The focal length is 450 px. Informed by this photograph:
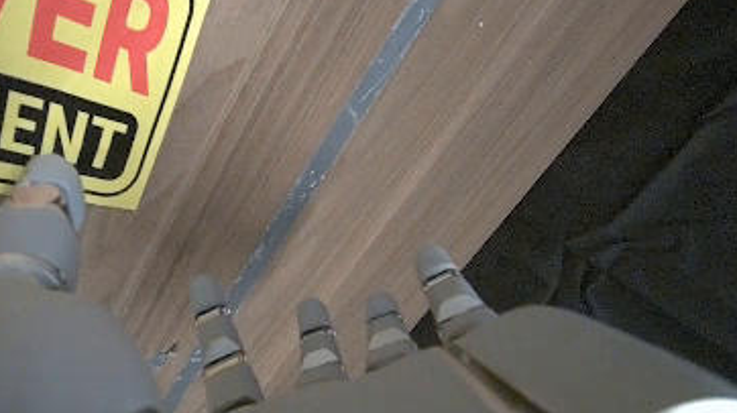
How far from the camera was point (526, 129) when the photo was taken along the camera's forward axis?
0.41 m

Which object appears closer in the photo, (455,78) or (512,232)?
(455,78)

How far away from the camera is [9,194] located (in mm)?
154

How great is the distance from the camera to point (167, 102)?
187mm

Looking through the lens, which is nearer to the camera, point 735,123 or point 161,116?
point 161,116

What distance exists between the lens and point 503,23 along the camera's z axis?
32.2 cm

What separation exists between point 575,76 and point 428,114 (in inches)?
6.03

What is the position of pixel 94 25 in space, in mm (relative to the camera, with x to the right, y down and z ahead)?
(-99, -62, 155)

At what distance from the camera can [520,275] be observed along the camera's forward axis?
462mm

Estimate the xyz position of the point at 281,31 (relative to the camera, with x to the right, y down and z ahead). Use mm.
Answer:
(-41, -72, 214)

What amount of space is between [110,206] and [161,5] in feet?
0.27

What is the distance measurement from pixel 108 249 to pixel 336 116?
0.457 feet

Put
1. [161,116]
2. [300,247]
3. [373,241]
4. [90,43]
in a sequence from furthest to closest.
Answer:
[373,241] → [300,247] → [161,116] → [90,43]

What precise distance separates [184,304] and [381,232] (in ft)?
0.53

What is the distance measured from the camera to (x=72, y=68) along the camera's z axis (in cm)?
15.5

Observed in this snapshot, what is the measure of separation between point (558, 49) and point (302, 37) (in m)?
0.22

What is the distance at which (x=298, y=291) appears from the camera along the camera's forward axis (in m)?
0.33

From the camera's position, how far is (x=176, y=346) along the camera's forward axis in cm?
26.6

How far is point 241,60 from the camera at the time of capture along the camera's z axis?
0.673 feet

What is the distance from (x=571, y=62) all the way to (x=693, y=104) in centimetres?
10.6

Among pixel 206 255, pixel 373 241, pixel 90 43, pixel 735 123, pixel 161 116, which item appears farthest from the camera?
pixel 735 123

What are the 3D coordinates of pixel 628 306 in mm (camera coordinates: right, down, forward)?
(194, 76, 417)

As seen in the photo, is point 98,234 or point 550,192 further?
point 550,192
